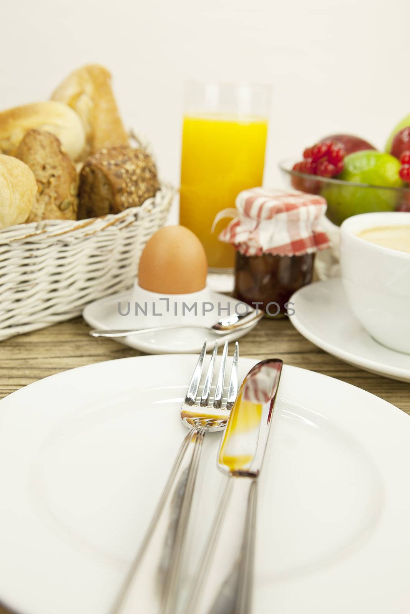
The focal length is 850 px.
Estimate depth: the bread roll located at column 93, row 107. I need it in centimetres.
66.0 cm
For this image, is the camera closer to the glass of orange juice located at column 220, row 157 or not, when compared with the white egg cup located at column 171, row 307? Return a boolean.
False
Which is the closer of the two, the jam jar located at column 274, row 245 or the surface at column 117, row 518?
The surface at column 117, row 518
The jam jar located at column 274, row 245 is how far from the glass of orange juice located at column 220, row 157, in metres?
0.137 m
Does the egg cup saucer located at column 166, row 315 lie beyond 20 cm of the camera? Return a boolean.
True
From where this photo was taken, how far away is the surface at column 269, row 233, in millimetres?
580 mm
